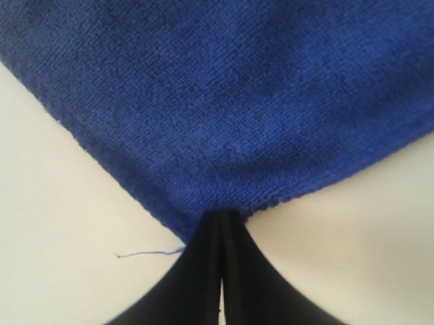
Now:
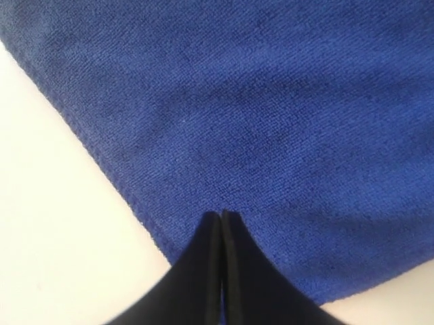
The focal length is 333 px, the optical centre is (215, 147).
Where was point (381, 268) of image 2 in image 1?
[369, 156]
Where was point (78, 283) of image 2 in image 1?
[26, 204]
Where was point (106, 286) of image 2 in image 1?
[56, 205]
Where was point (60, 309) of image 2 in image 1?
[14, 233]
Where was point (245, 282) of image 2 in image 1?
on the gripper
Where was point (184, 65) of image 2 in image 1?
out of view
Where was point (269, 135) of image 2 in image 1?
out of view
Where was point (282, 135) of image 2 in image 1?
out of view
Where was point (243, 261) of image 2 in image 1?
on the gripper
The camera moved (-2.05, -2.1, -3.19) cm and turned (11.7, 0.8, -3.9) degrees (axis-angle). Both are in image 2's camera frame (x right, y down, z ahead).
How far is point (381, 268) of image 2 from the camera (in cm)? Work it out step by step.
Same point in image 1: (369, 156)
Lens distortion: small
Corrected for the turn = (369, 156) rotated by (-11.7, -0.8, 3.9) degrees = (365, 236)
Shift in y = 236 - 268 = -32 px
Pixels from centre = 236 - 147 = 89 px
Depth = (focal length × move down - pixels from centre × move ahead) / shift = (333 × (-2.1) - 89 × (-3.19)) / (-32) = (-699.3 - (-283.91)) / (-32) = -415.39 / (-32) = 13.0 cm
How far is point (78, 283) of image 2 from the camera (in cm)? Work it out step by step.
Same point in image 1: (26, 204)
Lens distortion: small
Corrected for the turn = (26, 204) rotated by (-11.7, -0.8, 3.9) degrees = (3, 264)
Shift in x = 3 - 78 = -75 px
Pixels from centre = 3 - 215 = -212 px
Depth = (focal length × move right - pixels from centre × move ahead) / shift = (333 × (-2.05) - (-212) × (-3.19)) / (-75) = (-682.65 - 676.28) / (-75) = -1358.93 / (-75) = 18.1 cm
